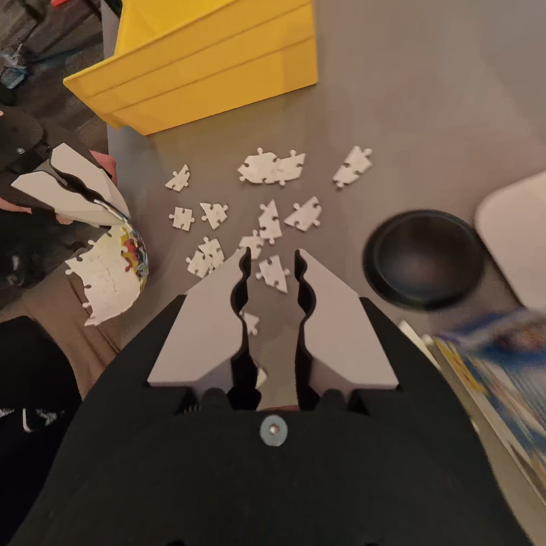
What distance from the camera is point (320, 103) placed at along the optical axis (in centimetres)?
25.8

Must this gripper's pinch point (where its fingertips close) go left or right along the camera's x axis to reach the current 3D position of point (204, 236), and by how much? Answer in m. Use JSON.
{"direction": "left", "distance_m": 0.085}

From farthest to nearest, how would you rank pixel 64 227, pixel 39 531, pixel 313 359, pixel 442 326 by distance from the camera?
pixel 64 227 → pixel 442 326 → pixel 313 359 → pixel 39 531

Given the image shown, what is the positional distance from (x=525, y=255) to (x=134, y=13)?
573 millimetres

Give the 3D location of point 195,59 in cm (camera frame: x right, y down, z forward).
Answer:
(-7.9, -21.8, 23.4)

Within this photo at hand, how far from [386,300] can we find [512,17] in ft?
0.919

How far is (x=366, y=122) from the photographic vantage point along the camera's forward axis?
0.236m

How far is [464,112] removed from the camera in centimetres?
20.7

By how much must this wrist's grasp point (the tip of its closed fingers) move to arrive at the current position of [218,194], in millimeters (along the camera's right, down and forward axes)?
(-69, -82, 133)

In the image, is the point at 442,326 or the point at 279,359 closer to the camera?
the point at 442,326

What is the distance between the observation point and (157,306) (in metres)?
0.286

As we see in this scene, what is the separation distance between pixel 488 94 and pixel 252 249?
0.840 ft

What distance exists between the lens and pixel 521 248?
0.175 metres

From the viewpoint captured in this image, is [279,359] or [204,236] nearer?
[279,359]

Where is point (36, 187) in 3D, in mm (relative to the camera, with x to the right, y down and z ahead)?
(-223, -81, 217)

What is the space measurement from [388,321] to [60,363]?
45.0 cm

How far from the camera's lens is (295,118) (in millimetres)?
267

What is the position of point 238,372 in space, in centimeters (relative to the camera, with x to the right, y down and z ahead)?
(-1.1, 3.2, 7.5)

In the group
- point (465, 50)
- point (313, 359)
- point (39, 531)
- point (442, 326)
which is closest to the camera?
point (39, 531)

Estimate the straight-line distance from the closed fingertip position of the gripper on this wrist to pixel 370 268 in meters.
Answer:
0.103

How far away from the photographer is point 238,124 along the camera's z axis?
0.294 metres

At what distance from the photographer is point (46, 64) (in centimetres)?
203.5

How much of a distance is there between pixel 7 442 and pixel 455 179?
518mm

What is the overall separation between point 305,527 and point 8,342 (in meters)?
0.458

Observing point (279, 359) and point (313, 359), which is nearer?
point (313, 359)

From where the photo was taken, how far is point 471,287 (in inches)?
7.04

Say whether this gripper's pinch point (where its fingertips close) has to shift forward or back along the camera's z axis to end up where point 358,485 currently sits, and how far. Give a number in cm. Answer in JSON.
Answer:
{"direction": "back", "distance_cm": 11.0}
